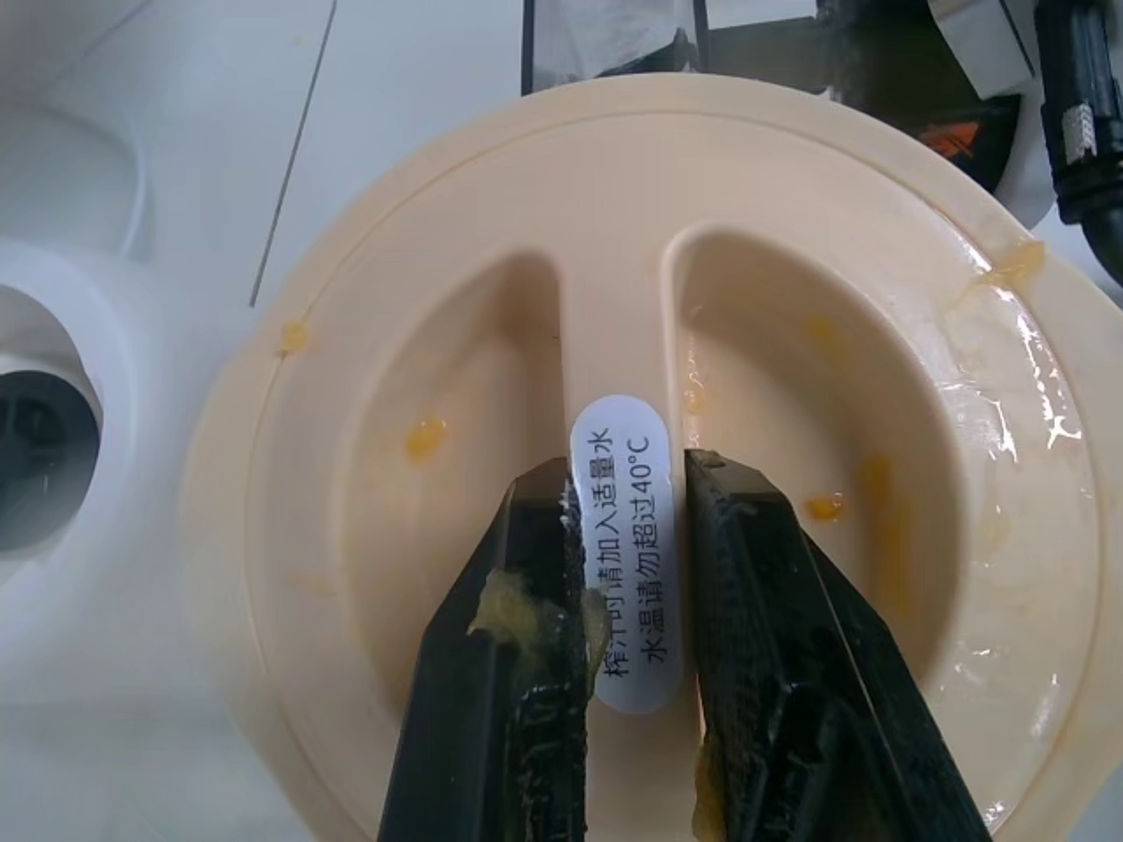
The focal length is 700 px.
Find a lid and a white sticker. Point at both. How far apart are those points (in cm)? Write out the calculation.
Lid: at (730, 253), depth ≈ 10.4 cm
White sticker: at (618, 439), depth ≈ 9.2 cm
Gap across the image ≈ 3.3 cm
Depth gap = 10.4 - 9.2 = 1.2 cm
Distance = sqrt(gap across the image^2 + depth gap^2) = sqrt(3.3^2 + 1.2^2) = 3.5 cm
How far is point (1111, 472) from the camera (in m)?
0.090
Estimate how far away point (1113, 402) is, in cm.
9.3
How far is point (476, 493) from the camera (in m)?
0.114
